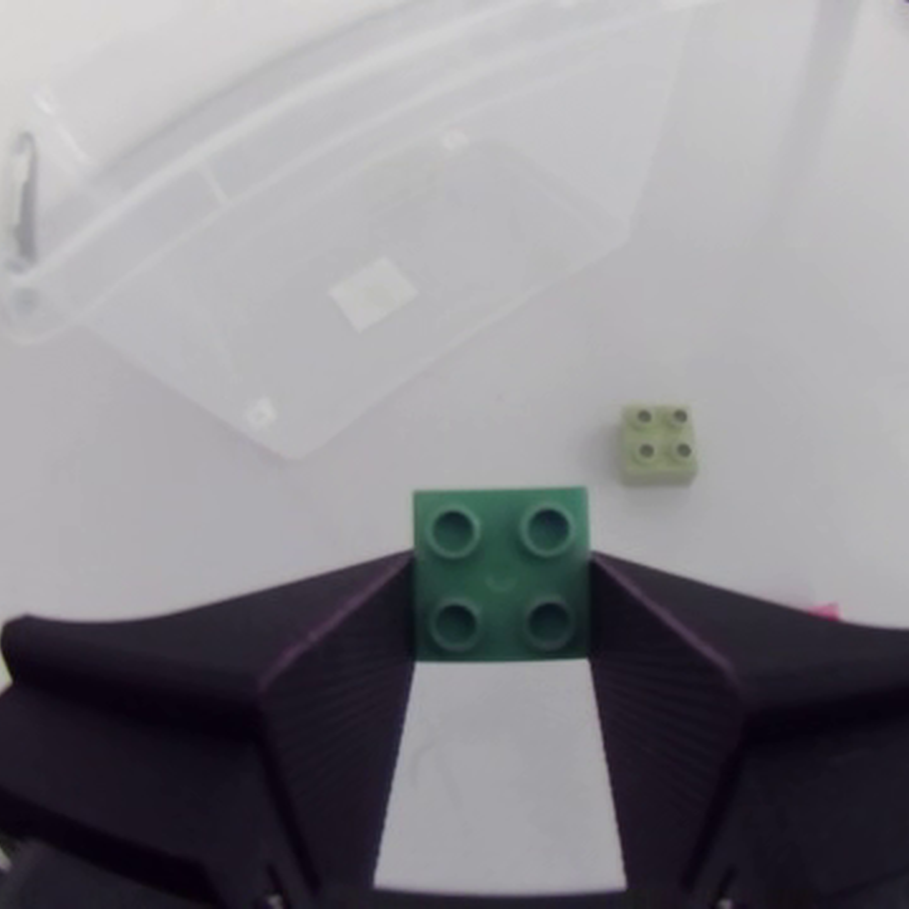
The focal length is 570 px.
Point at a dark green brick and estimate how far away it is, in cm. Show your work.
Position in the image: (506, 546)
Endpoints: (501, 491), (501, 660)
Size in the image = 660 − 491 = 169 px
True size ≈ 2.9 cm
Depth = focal length × true size ÷ size in the image = 570 × 2.9 ÷ 169 = 9.8 cm
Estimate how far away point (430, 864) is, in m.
0.183
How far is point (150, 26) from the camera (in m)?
0.358
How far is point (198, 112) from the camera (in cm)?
44.2
